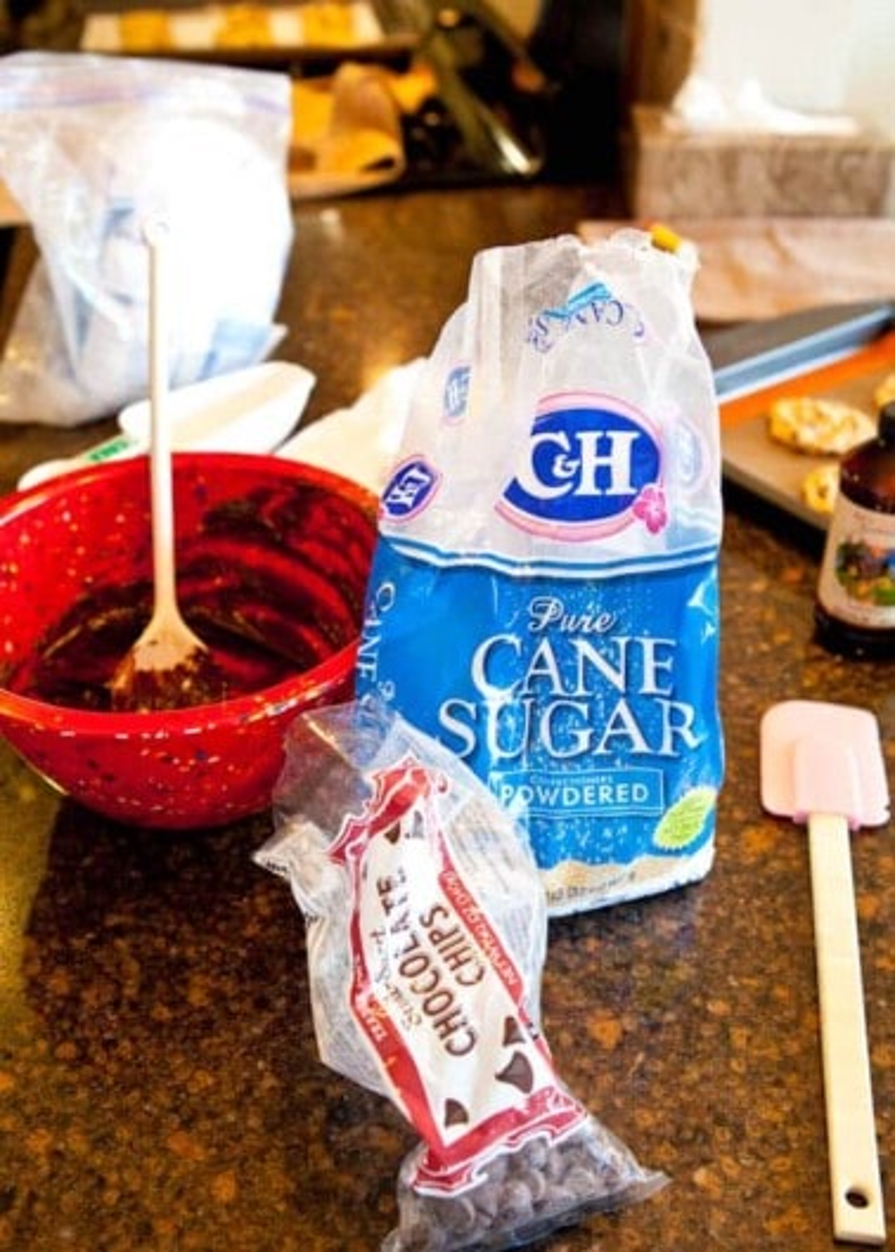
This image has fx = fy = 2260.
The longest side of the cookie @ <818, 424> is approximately six centimetres.
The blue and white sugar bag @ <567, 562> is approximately thirteen centimetres in width.
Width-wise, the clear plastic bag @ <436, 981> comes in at eight centimetres.
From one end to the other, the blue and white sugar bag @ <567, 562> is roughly twenty-five centimetres.
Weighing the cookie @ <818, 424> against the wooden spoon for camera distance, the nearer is the wooden spoon.
